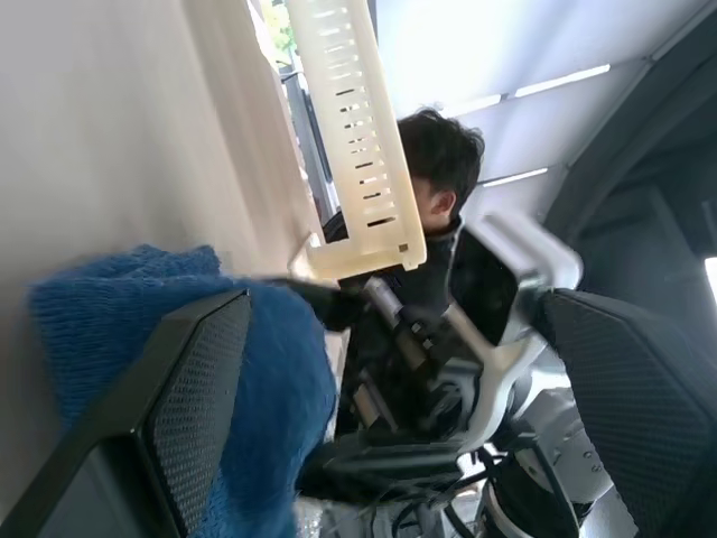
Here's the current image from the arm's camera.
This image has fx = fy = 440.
Pixel [235, 64] has a depth from the camera of 13.5 inches.
The camera's distance to pixel [139, 383] comes out to 2.5 inches.
Pixel [449, 448] sits 6.5 inches from the camera.
